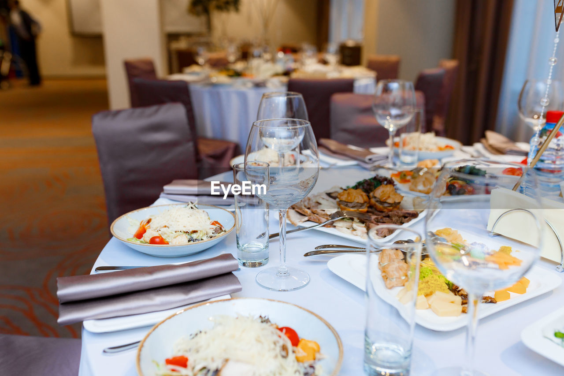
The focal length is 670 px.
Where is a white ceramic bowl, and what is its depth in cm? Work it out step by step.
Position in the image: (234, 307)
Edge pixels: (148, 333), (332, 328)
Span in pixels = √((332 − 148)² + (333 − 328)²) = 184 px
Actual span ≈ 20.1 cm
Distance = focal length × actual span / span in pixels = 670 × 20.1 / 184 = 73.2 cm
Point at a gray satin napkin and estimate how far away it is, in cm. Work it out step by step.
Position in the image: (145, 289)
Edge pixels: (60, 303), (236, 277)
Span in pixels = √((236 − 60)² + (303 − 277)²) = 178 px
Actual span ≈ 21.3 cm
Distance = focal length × actual span / span in pixels = 670 × 21.3 / 178 = 80.2 cm
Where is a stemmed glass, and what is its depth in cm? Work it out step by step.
Position in the image: (482, 234)
Edge pixels: (469, 375), (489, 161)
Span in pixels = √((489 − 469)² + (375 − 161)²) = 215 px
Actual span ≈ 21.8 cm
Distance = focal length × actual span / span in pixels = 670 × 21.8 / 215 = 67.9 cm
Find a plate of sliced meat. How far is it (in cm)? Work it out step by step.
Position in the image: (358, 201)
Edge pixels: (287, 214), (423, 204)
Span in pixels = √((423 − 287)² + (214 − 204)²) = 136 px
Actual span ≈ 21.4 cm
Distance = focal length × actual span / span in pixels = 670 × 21.4 / 136 = 105.4 cm
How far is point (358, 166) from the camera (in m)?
1.429
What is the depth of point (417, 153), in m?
1.440
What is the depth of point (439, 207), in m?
0.691
